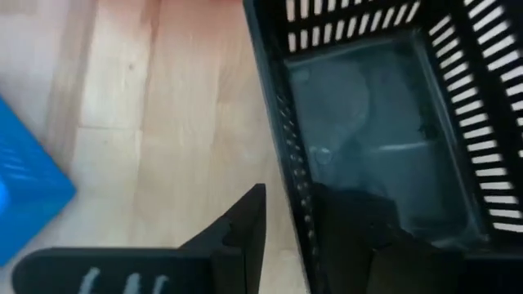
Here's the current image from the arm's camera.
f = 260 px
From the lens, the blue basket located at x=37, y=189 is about 5 inches away.
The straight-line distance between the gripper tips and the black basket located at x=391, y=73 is 4 inches.
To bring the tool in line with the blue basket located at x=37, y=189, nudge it left.
